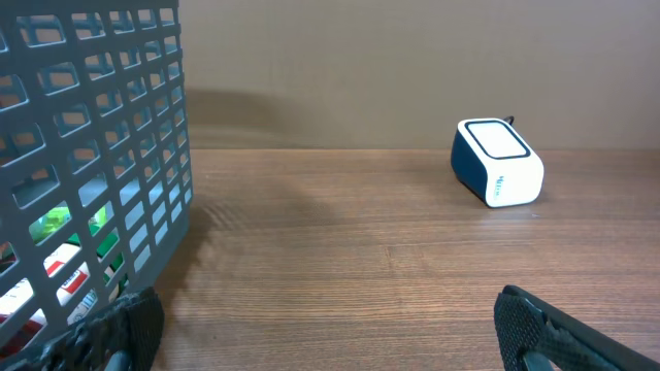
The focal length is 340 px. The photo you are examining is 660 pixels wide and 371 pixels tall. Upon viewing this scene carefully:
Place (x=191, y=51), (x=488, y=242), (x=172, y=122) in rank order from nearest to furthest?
(x=172, y=122)
(x=488, y=242)
(x=191, y=51)

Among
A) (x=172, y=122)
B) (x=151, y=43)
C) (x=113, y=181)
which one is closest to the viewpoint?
(x=113, y=181)

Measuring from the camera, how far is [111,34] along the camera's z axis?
0.213 m

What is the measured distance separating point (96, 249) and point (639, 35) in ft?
2.587

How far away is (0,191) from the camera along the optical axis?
14.4 cm

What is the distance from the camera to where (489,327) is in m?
0.292

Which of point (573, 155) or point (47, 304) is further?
point (573, 155)

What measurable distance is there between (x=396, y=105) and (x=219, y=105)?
31.0 cm

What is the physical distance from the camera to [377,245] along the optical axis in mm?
386

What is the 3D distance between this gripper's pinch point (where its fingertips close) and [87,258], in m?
0.188

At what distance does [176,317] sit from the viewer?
0.294 metres

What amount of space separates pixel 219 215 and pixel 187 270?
0.329ft

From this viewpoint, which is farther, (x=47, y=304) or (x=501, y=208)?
(x=501, y=208)

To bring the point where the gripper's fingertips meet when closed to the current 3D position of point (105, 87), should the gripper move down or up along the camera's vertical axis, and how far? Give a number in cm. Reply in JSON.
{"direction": "up", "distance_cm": 9.6}

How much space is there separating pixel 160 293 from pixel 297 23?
1.393 feet

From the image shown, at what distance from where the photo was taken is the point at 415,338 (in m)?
0.280

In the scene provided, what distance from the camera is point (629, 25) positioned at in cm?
53.4

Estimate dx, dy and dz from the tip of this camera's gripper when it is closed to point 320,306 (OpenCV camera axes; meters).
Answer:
(-0.010, 0.077, 0.214)

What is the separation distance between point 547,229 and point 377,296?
25.2 cm

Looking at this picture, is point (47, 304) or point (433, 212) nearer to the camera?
point (47, 304)

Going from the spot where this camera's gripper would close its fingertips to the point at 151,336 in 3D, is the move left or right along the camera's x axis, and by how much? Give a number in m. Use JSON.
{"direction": "left", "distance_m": 0.048}

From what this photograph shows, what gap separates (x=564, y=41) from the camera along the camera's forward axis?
1.783 feet

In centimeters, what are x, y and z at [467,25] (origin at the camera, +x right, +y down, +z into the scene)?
(21.6, -25.6, 52.8)

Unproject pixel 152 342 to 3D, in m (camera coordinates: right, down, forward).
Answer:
(-0.049, 0.043, 0.090)

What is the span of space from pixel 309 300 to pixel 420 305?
0.338 ft

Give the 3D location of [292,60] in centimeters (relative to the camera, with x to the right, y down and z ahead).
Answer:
(-6.4, -20.7, 54.8)

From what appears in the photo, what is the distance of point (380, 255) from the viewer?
1.220ft
